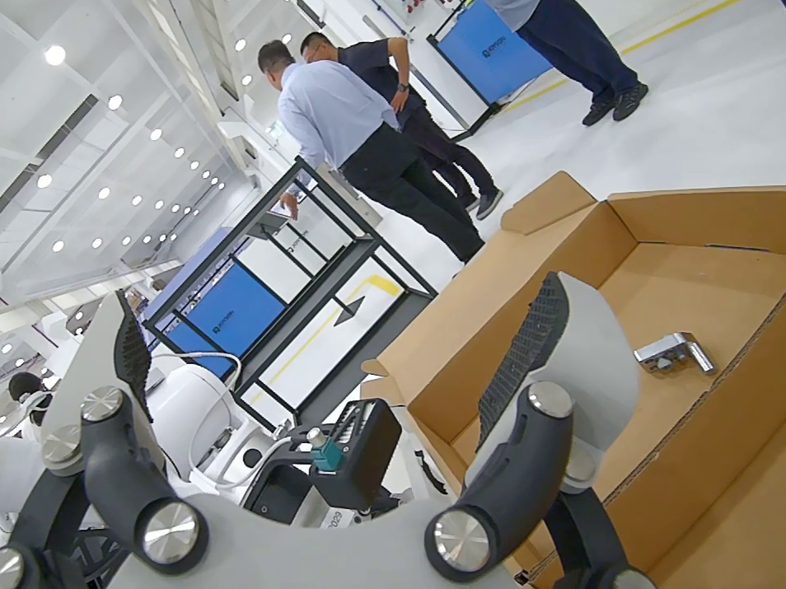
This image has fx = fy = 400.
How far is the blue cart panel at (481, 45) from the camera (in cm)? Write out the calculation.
Actual size: about 95.4 cm
Edges: (457, 19), (521, 88)
Apparent size = sqrt((521 - 457)^2 + (88 - 19)^2) = 94 px
Depth = focal length * actual size / apparent size = 400 * 95.4 / 94 = 406.0 cm
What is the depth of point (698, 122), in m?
1.608
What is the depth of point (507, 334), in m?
0.424
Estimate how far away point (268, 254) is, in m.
3.154
